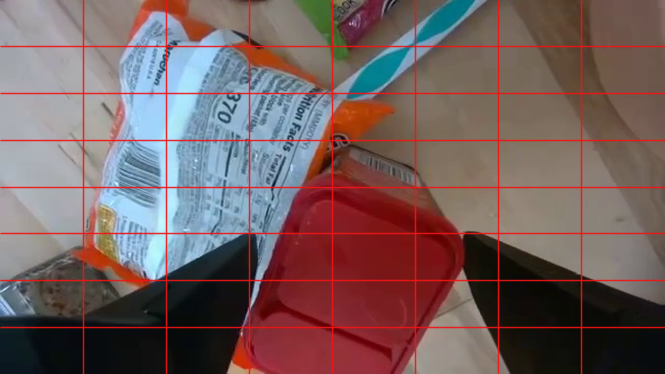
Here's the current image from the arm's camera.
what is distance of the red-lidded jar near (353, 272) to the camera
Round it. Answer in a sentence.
The depth is 0.09 metres.
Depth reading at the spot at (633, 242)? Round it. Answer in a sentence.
Its depth is about 0.16 metres.
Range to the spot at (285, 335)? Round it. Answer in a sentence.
I'd say 0.10 metres.
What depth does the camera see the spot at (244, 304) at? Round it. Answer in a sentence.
The depth is 0.09 metres.
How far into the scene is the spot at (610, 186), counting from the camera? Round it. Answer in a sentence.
I'd estimate 0.15 metres.
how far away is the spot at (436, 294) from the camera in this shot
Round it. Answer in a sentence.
The depth is 0.09 metres.
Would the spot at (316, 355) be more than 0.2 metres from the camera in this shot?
no
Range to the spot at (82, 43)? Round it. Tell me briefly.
Around 0.16 metres.
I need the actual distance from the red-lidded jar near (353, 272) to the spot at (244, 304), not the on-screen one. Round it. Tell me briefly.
Approximately 0.03 metres.
